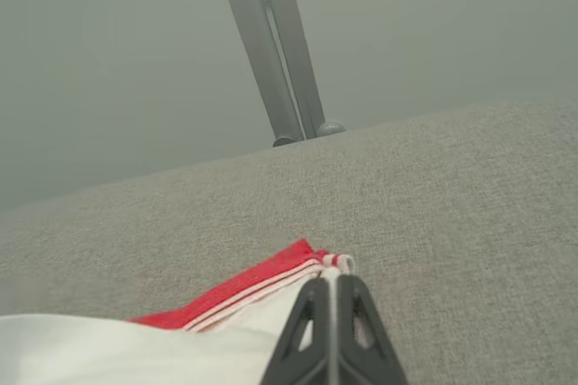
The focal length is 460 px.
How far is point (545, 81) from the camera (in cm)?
56.8
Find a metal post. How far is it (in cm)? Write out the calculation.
Position in the image: (265, 32)
Opposite edges: (240, 36), (299, 17)
Span in the image = √((299 - 240)² + (36 - 17)²) = 62 px
Actual span ≈ 7.5 cm
Depth = focal length · actual span / span in the image = 460 · 7.5 / 62 = 55.6 cm
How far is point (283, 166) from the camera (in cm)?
30.5
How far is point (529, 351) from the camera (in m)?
0.154
